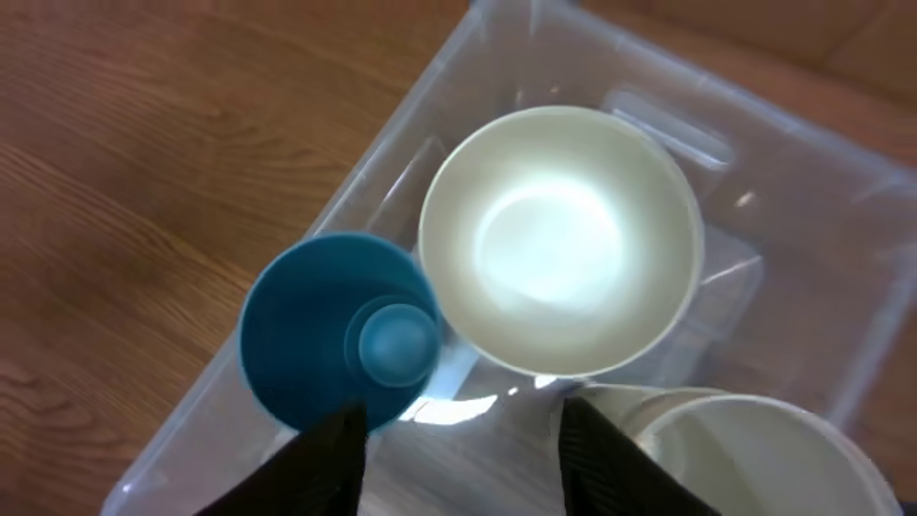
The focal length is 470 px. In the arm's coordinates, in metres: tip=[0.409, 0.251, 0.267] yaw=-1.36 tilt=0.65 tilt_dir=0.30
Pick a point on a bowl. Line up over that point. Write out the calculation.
Bowl: pixel (558, 235)
Spot straight below the gripper: (480, 378)
Gap right in the picture: about 0.060 m
Gap up in the picture: about 0.104 m
Picture right, in the arm's axes = (cos(yaw), sin(yaw)) = (cos(-1.36), sin(-1.36)) = (0.209, -0.978)
Picture up, in the arm's axes = (-sin(yaw), cos(yaw)) = (0.978, 0.209)
Move = gap right * picture right + gap up * picture up = 0.060 * (0.209, -0.978) + 0.104 * (0.978, 0.209) = (0.114, -0.037) m
New position = tip + move = (0.409, 0.251) + (0.114, -0.037) = (0.523, 0.214) m
Length of the move = sqrt(0.114^2 + (-0.037)^2) = 0.120 m
Lined up already (within 0.02 m)? 0.120 >= 0.02, so no
